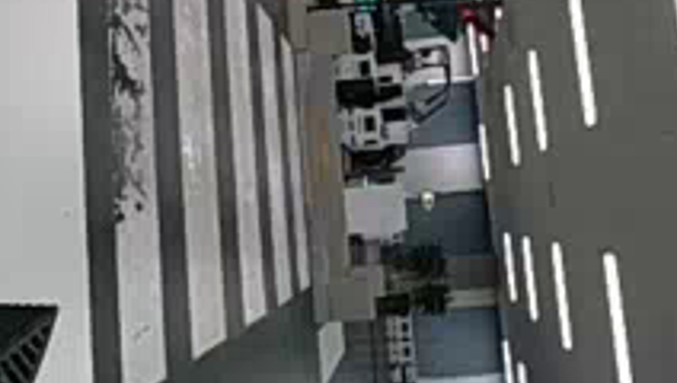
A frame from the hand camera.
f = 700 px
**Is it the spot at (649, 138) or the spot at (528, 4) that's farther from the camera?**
the spot at (528, 4)

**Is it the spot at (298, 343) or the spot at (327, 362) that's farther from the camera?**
the spot at (327, 362)

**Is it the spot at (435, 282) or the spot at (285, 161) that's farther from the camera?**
the spot at (435, 282)

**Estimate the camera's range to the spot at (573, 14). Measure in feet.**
21.0 feet

